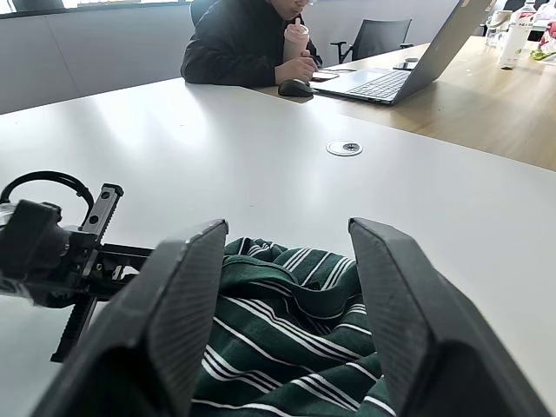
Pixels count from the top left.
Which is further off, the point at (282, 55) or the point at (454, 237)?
the point at (282, 55)
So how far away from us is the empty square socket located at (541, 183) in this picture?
I can't find the empty square socket in this picture.
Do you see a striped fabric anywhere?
yes
